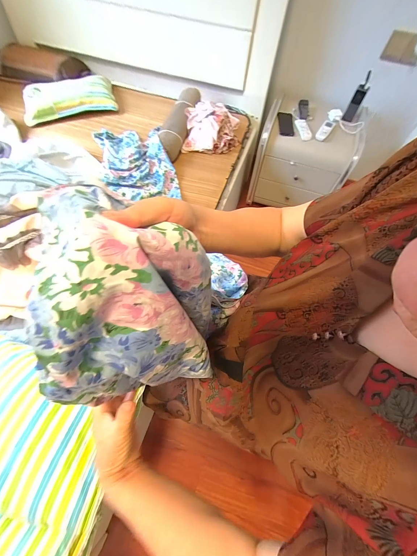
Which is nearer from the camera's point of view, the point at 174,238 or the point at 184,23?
the point at 174,238

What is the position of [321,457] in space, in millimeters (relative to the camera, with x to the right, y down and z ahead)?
(104, 167, 177)

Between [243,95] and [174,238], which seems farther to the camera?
[243,95]

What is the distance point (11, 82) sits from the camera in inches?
54.79

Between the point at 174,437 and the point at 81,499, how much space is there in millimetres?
601

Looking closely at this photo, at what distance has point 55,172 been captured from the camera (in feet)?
2.922

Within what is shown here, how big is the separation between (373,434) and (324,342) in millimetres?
95

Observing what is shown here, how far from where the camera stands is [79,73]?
156.1 cm

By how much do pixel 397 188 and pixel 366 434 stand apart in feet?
0.753

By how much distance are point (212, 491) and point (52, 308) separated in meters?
1.042

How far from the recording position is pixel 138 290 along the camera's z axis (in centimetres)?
18.5

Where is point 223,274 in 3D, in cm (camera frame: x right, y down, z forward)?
(4.8, -0.1, 65.8)

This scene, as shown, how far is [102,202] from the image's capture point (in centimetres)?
19.1

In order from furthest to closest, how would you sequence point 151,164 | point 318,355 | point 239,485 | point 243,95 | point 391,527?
point 243,95 → point 151,164 → point 239,485 → point 318,355 → point 391,527

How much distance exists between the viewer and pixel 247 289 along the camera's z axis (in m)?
0.597

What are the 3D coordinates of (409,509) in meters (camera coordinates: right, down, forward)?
(0.134, 0.155, 0.123)

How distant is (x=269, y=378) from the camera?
0.263m

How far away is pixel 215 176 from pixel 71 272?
1.000 metres

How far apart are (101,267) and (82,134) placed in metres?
1.382

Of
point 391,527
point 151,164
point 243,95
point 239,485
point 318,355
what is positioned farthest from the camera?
point 243,95

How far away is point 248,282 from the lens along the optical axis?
2.028 feet

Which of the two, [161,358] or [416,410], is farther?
[161,358]

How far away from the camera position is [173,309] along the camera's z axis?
21.8 centimetres
